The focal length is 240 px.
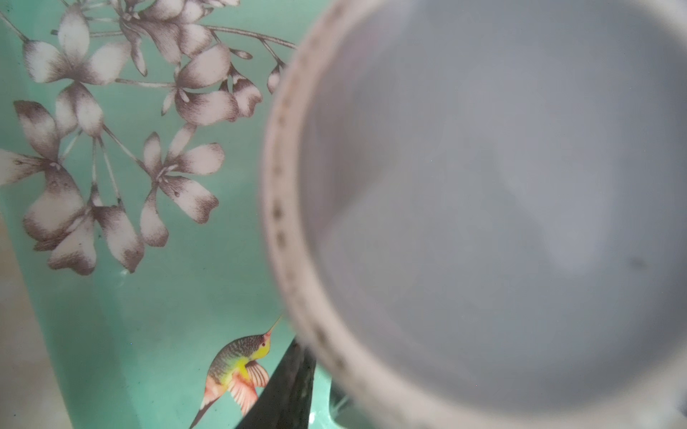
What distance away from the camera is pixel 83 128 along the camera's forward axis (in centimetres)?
12.7

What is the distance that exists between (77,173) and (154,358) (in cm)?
10.0

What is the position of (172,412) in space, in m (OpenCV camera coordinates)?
(-0.090, 0.100, 0.123)

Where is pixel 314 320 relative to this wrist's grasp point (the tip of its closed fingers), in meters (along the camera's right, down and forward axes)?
(-0.016, 0.002, 0.022)

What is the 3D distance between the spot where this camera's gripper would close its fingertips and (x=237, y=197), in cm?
8.6

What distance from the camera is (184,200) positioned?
0.417ft

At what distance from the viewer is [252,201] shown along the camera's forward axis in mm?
128

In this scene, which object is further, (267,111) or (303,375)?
(267,111)

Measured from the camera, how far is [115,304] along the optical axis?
125 mm

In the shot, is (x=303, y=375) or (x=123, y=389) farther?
(x=123, y=389)

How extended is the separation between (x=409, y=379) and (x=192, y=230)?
0.12 metres

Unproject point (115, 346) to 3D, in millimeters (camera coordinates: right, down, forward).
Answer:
(-119, 68, 124)

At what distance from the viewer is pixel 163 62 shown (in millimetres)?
129

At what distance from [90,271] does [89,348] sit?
3.5 cm

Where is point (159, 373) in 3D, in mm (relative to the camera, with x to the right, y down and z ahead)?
(-97, 81, 124)

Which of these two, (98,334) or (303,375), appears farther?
(98,334)

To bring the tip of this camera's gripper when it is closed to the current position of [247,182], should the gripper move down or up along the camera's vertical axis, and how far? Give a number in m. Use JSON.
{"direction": "up", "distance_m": 0.062}

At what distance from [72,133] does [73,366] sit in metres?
0.11

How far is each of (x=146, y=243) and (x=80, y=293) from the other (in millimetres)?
37

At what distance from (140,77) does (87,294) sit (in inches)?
4.29

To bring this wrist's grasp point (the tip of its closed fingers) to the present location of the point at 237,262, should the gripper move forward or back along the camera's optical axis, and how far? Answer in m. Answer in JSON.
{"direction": "forward", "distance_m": 0.031}

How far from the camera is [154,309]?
0.410ft

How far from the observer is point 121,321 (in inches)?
4.90

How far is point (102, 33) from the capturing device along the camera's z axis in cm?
12.9

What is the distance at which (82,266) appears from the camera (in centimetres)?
12.4
